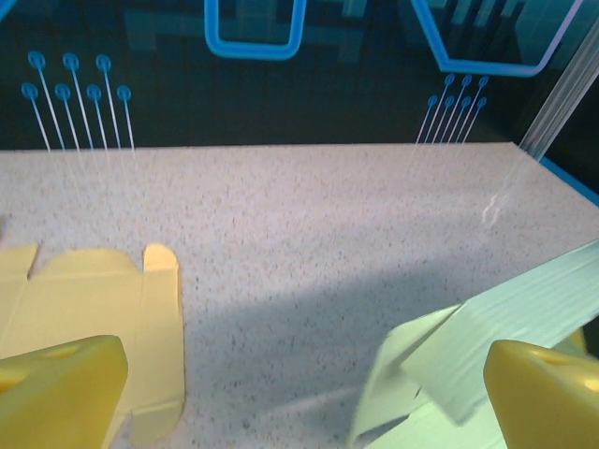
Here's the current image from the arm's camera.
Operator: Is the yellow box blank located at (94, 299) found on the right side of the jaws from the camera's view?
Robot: nope
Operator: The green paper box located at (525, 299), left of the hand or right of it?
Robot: right
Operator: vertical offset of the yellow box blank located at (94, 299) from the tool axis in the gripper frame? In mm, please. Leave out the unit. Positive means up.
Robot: -149
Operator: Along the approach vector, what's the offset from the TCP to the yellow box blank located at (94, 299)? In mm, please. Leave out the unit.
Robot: 204
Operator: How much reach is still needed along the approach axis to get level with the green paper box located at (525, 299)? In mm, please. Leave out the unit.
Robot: 80
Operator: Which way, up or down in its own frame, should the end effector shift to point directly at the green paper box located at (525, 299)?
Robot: down
